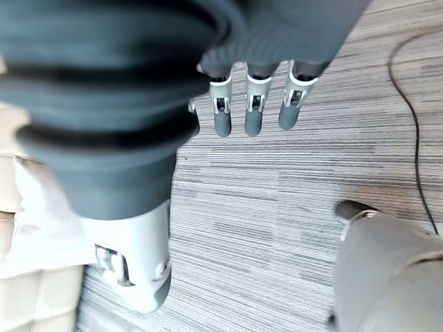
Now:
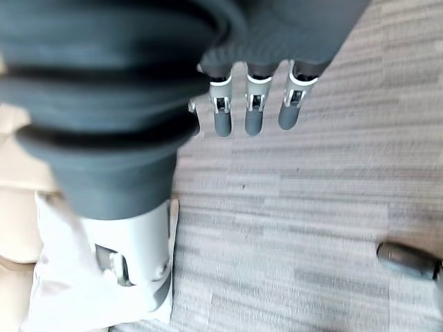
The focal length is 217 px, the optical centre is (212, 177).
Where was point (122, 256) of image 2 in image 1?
on the gripper
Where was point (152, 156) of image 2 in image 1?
on the gripper
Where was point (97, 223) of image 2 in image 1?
on the gripper
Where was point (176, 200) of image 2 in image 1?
hidden
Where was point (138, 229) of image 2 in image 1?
on the gripper
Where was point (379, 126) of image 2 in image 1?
hidden
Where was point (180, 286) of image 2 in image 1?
hidden
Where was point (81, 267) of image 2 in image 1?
[49, 215]
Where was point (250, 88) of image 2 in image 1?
on the gripper
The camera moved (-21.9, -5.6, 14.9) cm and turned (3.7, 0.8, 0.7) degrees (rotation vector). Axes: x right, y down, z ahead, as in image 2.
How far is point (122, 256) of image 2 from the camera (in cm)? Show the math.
In image 1: it moves with the camera, so can't triangulate
Depth ≈ 9.7 cm
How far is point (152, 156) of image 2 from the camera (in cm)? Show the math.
In image 1: it moves with the camera, so can't triangulate
Depth ≈ 6.1 cm
